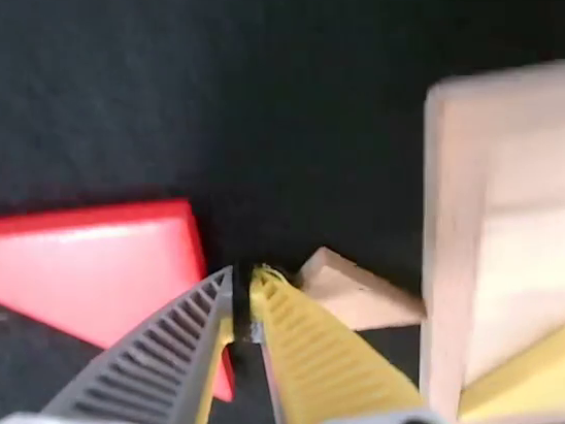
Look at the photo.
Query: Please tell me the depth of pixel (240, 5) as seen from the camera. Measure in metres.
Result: 0.085 m from the camera.
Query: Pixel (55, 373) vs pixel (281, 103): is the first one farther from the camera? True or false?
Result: true
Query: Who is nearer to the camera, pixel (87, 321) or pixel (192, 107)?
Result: The nearer one is pixel (192, 107).
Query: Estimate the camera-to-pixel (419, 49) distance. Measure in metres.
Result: Somewhere near 0.090 m.
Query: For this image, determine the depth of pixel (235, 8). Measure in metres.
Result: Estimated at 0.085 m.
